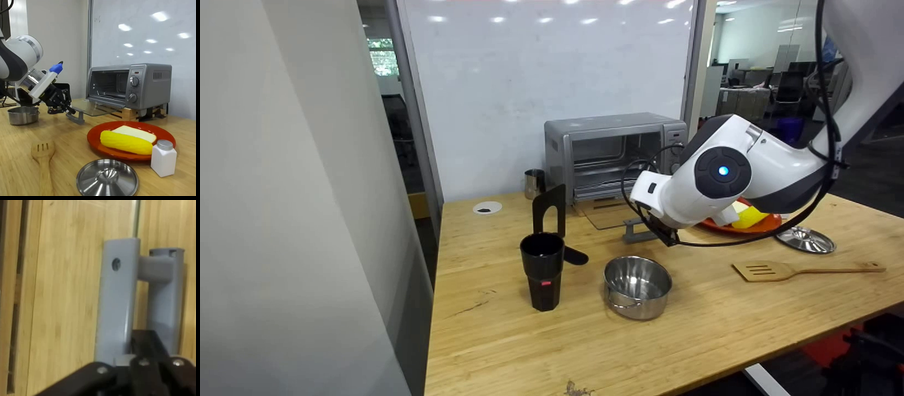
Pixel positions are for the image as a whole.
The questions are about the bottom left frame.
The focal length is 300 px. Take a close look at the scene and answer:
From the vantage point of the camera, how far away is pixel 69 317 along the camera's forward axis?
0.28 m

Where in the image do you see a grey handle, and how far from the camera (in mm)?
(118,300), 159 mm

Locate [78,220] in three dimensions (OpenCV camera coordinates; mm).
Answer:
(-18, -71, 275)

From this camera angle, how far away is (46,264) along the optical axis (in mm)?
304

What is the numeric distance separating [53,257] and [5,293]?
0.06 metres

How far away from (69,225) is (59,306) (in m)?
0.08

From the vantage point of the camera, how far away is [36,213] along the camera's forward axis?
0.31 metres

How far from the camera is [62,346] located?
283 millimetres

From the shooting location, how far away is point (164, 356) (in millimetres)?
135

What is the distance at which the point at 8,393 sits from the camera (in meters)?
0.31

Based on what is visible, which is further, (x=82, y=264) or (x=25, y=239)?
(x=25, y=239)

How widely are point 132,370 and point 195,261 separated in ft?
0.34

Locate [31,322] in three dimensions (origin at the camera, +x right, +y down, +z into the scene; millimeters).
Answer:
(-71, 26, 315)

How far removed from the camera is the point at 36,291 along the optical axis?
31.3 cm

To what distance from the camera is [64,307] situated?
0.930 ft

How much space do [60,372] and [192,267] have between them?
16.0 centimetres

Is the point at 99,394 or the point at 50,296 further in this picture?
the point at 50,296

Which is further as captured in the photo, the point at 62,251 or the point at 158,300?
the point at 62,251
